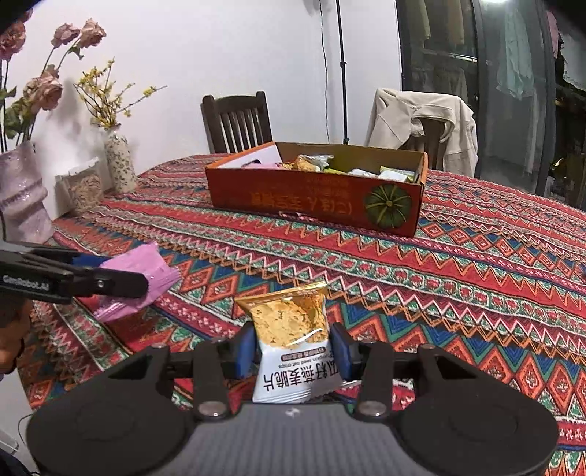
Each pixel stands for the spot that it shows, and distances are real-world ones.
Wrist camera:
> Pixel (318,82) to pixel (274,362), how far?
183.6 cm
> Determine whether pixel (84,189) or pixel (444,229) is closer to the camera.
Pixel (444,229)
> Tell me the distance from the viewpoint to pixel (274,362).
12.3 cm
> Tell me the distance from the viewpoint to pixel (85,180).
50.8 cm
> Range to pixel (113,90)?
56.4 cm
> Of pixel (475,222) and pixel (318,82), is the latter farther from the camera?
Yes
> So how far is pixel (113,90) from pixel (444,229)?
92.6 cm
